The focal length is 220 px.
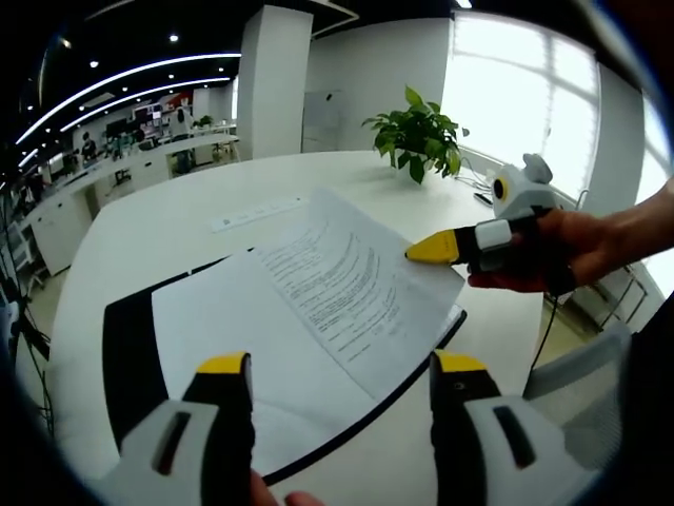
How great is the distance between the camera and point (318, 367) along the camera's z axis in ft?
0.673

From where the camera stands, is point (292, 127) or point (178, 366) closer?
point (178, 366)

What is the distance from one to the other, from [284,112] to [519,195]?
2955 millimetres

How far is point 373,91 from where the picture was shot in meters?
2.294

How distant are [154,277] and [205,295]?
131 millimetres

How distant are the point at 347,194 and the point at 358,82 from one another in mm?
2771

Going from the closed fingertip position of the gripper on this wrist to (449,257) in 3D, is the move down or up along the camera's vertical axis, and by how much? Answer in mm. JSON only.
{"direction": "up", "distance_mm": 54}

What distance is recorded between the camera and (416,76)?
185.2 cm

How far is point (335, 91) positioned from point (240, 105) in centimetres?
135.4

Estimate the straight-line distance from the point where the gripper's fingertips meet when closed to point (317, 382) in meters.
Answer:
0.105

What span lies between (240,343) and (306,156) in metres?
1.039

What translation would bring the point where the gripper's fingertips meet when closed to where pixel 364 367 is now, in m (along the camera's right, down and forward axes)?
(0.022, 0.060, 0.093)

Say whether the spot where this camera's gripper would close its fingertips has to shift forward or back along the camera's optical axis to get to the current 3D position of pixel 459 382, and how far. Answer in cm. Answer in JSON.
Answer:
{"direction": "back", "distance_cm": 4.6}

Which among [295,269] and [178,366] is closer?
[178,366]

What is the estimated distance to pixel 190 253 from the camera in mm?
343

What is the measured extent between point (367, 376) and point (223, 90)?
26.832ft

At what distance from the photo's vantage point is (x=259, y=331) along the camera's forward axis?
0.233 metres

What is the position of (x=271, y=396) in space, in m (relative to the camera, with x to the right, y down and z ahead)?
(-0.066, 0.137, 0.173)

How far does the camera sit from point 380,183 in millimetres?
763

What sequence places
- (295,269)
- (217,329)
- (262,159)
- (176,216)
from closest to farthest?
(217,329) < (295,269) < (176,216) < (262,159)

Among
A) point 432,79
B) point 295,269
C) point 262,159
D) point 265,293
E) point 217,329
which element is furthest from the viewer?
point 432,79

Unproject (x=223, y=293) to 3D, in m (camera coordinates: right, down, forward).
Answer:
(-0.161, 0.056, 0.274)

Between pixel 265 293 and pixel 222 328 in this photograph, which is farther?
pixel 265 293

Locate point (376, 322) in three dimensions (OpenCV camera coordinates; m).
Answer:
(0.044, 0.083, 0.258)

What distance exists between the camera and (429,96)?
188.4 cm

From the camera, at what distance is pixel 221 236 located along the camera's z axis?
1.301ft

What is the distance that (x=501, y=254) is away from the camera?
0.533 feet
